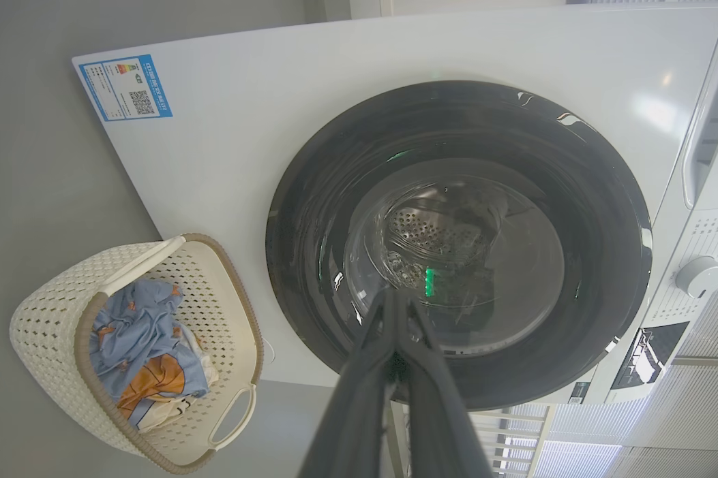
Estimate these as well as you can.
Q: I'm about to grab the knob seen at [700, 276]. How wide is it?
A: ~5.0 cm
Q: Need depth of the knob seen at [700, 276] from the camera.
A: ~39.2 cm
